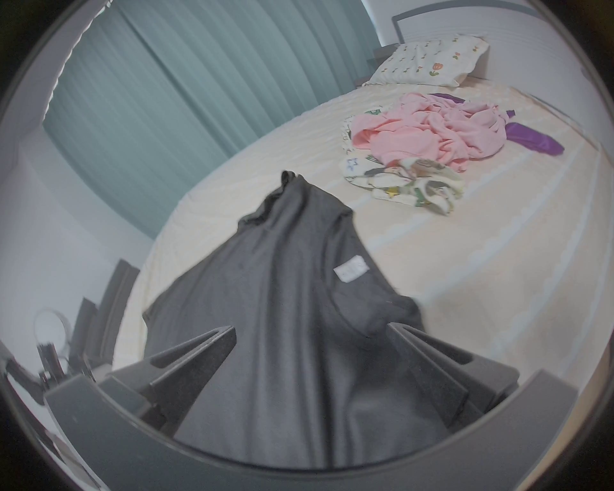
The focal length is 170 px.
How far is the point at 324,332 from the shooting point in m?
0.154

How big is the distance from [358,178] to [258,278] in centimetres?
21.5

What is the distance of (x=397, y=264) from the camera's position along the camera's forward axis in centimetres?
16.3

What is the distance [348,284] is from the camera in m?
0.173

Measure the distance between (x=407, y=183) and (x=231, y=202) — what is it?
46.5 cm

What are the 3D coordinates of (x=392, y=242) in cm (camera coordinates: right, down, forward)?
(10.0, -0.4, 17.9)

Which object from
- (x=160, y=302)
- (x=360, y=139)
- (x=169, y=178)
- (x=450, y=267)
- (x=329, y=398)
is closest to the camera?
(x=329, y=398)

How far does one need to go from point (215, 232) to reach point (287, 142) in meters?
0.458

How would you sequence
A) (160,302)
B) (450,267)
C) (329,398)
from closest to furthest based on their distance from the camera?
1. (329,398)
2. (450,267)
3. (160,302)

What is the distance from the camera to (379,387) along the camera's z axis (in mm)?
101

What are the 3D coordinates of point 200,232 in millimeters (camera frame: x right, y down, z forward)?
(-331, -41, 465)

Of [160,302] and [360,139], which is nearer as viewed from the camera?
[360,139]

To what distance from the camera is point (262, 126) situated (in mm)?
1189

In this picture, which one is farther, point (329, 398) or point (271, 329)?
point (271, 329)

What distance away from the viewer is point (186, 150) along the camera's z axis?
119.5 centimetres

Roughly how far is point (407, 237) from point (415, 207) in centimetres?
4.9

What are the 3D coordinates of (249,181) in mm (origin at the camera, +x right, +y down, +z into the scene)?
(-186, -209, 507)

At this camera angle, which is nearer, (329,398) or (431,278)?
(329,398)

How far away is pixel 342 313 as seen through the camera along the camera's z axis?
0.521 feet

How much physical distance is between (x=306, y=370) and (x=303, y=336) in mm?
34

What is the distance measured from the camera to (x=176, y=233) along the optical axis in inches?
25.44

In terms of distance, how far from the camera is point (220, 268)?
294mm

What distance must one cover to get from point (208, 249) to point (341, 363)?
38.0cm
